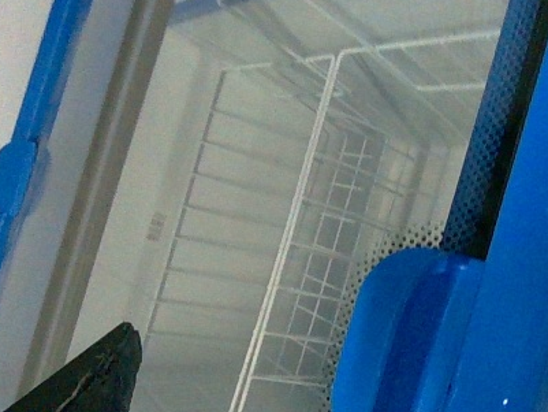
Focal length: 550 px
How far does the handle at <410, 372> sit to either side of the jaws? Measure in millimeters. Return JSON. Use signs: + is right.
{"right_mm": 24}
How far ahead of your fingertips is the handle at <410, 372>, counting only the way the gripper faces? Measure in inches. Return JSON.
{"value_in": 1.9}
